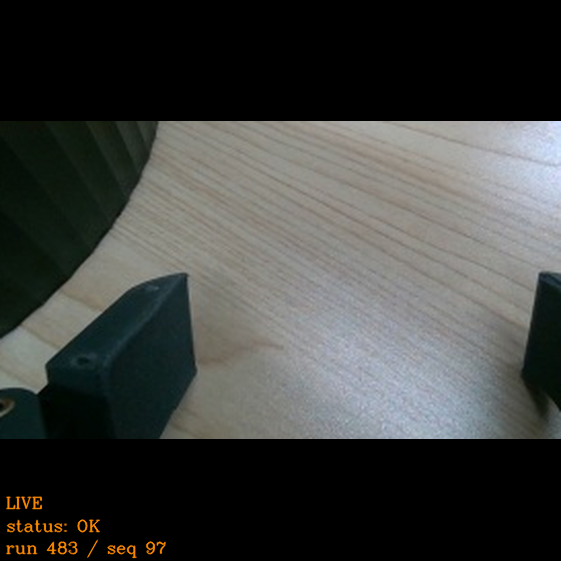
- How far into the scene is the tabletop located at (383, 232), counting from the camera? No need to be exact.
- 118 mm
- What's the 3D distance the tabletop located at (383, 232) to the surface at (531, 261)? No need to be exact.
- 39 mm
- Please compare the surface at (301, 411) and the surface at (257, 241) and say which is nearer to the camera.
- the surface at (301, 411)
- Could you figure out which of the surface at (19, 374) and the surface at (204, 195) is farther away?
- the surface at (204, 195)
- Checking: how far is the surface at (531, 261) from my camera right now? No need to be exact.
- 110 mm
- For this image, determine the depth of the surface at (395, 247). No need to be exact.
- 115 mm
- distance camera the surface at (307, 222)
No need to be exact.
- 122 mm
